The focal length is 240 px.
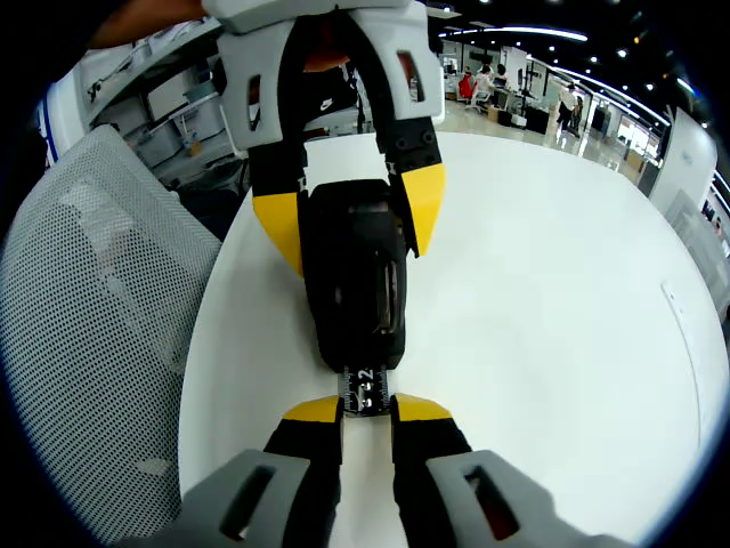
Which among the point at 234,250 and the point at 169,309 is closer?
the point at 169,309

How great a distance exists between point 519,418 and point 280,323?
16.9 cm

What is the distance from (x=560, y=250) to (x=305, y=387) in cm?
26.2

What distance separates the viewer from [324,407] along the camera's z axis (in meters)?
0.09

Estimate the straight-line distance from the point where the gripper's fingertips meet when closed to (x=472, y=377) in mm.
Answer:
58

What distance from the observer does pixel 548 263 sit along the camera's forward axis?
0.596 ft

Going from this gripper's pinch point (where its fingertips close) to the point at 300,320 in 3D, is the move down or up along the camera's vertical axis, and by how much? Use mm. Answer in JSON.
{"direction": "up", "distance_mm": 36}

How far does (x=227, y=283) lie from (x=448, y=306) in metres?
0.18

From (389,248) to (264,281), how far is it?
0.13 meters

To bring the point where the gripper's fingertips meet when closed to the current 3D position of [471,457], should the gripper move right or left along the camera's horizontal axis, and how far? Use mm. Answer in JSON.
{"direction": "right", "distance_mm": 27}

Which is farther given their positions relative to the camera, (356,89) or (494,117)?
(494,117)

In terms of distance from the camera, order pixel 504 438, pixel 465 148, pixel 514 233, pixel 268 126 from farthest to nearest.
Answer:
pixel 465 148
pixel 514 233
pixel 504 438
pixel 268 126

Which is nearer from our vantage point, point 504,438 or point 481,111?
point 504,438

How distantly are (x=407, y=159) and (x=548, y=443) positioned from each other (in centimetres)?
18.0

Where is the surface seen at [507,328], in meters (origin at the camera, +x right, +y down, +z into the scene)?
(0.095, 0.031, 0.147)

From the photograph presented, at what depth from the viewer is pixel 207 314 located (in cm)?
16.6

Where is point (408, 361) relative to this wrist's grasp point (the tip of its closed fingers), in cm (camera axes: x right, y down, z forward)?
(1.9, -1.5, 1.3)

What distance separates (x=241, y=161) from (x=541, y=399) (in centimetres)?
159.2

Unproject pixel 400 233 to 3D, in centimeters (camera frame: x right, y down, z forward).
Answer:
(1.4, -2.3, 10.8)

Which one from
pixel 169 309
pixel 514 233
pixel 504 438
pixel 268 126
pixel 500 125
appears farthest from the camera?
pixel 500 125

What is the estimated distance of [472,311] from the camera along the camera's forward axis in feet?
0.52

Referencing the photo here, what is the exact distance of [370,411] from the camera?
110mm

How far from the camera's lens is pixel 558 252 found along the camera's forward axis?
0.19 metres

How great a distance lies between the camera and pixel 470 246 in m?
0.20

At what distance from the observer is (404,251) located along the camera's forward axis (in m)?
0.11

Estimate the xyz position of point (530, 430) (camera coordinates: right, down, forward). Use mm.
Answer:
(97, 89, 101)

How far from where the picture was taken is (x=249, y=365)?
0.14 metres
